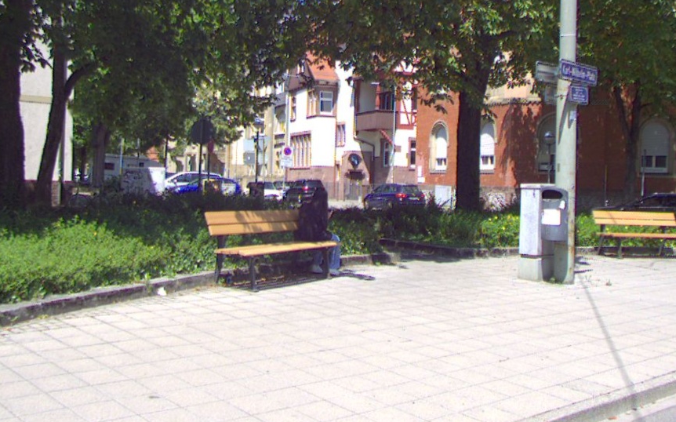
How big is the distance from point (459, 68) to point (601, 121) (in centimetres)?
2222

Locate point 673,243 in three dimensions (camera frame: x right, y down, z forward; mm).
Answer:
(6831, 634, 16748)

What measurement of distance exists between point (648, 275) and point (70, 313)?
29.9 feet

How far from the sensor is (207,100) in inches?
1985

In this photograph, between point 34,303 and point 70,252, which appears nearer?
point 34,303

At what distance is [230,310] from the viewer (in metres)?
7.37

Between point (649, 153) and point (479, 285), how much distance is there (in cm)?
2455

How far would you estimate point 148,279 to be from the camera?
7.98m

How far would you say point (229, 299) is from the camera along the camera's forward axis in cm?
791

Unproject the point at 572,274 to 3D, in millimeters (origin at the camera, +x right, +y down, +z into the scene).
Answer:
(3233, 841, 11206)

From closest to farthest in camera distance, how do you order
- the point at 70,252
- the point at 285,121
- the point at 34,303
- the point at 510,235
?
the point at 34,303, the point at 70,252, the point at 510,235, the point at 285,121

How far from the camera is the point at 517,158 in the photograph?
36830 mm

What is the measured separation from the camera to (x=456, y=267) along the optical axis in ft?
38.6

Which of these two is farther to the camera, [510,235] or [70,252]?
[510,235]

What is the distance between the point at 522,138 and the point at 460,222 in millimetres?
22401

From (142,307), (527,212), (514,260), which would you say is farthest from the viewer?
(514,260)

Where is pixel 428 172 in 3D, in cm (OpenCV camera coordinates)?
(498, -211, 4434)

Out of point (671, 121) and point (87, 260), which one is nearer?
point (87, 260)

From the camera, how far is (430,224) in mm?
16040

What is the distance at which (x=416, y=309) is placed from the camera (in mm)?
8108

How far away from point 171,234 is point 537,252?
5215 millimetres

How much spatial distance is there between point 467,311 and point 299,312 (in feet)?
5.98

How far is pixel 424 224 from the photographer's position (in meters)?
16.3
